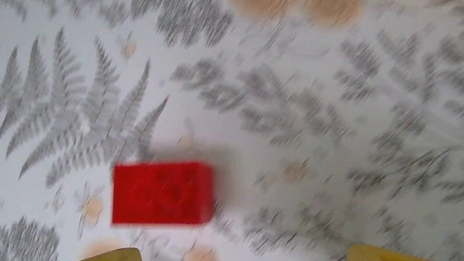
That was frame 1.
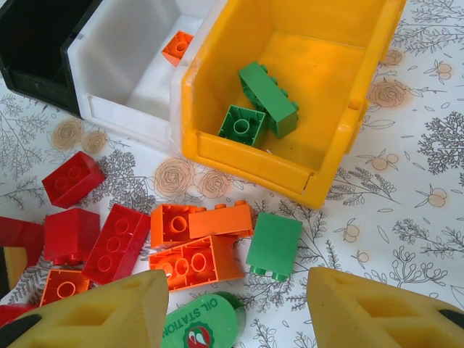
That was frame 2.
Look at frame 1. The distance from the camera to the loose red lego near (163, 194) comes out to 15.7cm.
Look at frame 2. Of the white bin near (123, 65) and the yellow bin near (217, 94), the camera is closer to the yellow bin.
